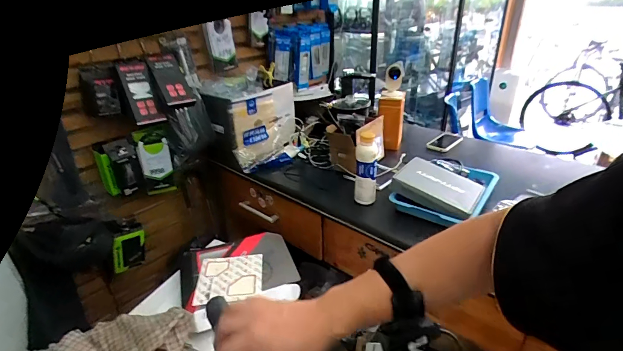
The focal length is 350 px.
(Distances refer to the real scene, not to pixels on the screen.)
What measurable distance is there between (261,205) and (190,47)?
25.73 inches

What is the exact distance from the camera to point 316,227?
43.40 inches

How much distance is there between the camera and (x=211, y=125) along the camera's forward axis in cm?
130.8

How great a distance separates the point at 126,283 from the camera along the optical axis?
1.324m

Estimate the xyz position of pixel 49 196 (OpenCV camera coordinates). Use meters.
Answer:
(-0.811, 0.066, 1.076)

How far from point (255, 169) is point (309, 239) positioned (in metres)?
0.315

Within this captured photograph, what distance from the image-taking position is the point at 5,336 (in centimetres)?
106.5

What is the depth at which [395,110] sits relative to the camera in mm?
1326

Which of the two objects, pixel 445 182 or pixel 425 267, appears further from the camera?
pixel 445 182

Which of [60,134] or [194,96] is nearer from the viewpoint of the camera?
[60,134]

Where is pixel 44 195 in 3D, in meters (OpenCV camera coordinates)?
(-0.820, 0.060, 1.066)

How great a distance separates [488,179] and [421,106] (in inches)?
67.18

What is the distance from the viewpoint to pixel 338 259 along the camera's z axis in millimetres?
1123

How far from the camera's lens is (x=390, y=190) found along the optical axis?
1054 millimetres

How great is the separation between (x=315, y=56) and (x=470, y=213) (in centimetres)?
121.2

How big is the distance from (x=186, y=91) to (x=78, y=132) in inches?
13.90

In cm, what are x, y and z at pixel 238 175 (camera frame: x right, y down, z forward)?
(-26.6, -0.1, 127.4)

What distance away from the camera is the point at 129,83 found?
110.3 cm

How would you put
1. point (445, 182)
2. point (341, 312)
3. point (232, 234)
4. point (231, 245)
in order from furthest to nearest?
point (232, 234), point (231, 245), point (445, 182), point (341, 312)

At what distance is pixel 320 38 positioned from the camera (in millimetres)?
1716

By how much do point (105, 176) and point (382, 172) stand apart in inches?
36.44

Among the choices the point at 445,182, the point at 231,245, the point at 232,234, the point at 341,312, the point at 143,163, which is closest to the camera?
the point at 341,312

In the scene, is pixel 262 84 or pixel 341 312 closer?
pixel 341 312
